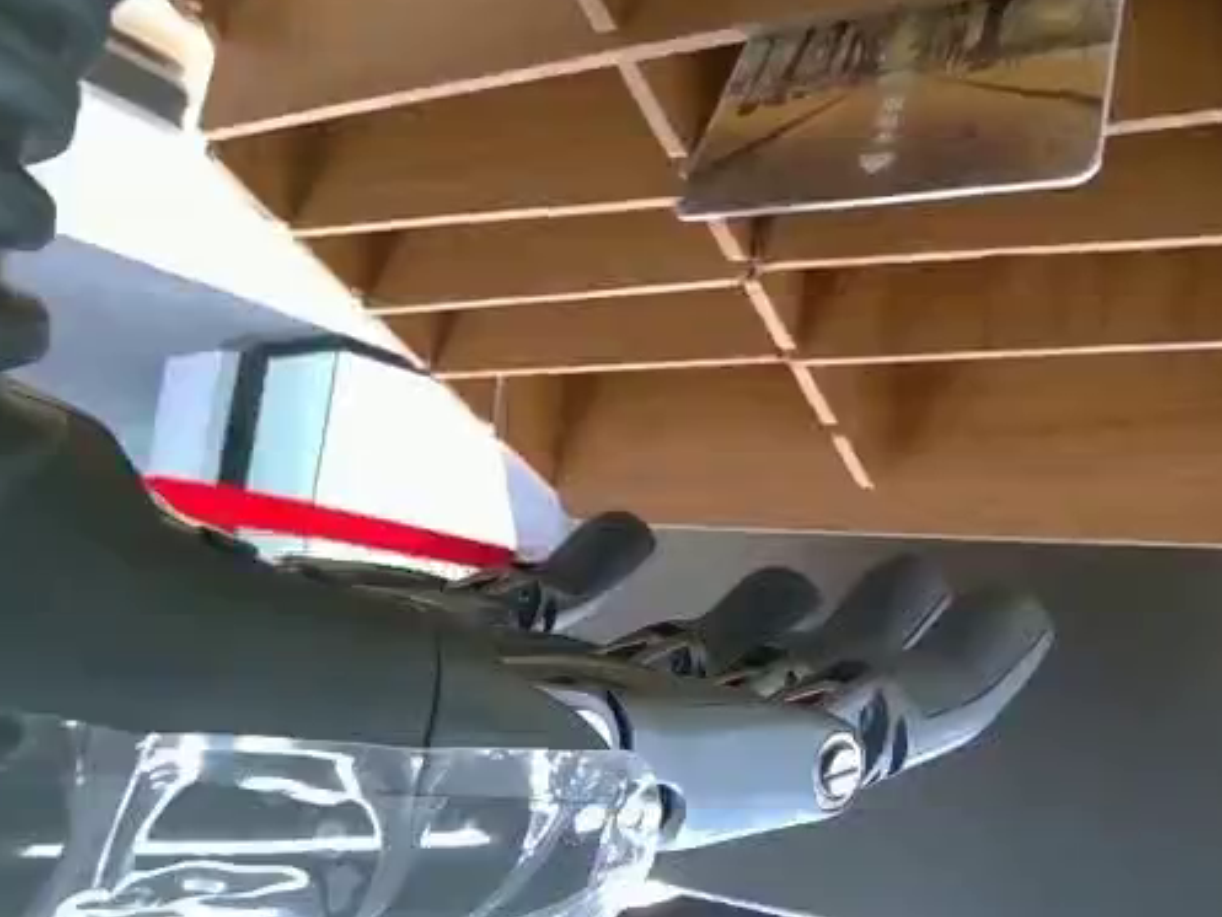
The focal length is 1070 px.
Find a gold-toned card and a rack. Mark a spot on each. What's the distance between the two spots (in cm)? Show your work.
Gold-toned card: at (915, 94), depth ≈ 13.9 cm
Rack: at (1004, 426), depth ≈ 25.4 cm
Difference across the image ≈ 6.1 cm
Depth difference = 25.4 - 13.9 = 11.5 cm
Straight-line distance = √(difference across the image² + depth difference²) = √(6.1² + 11.5²) = 13.0 cm
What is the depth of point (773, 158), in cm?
14.2
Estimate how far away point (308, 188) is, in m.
0.234
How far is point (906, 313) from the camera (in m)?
0.219
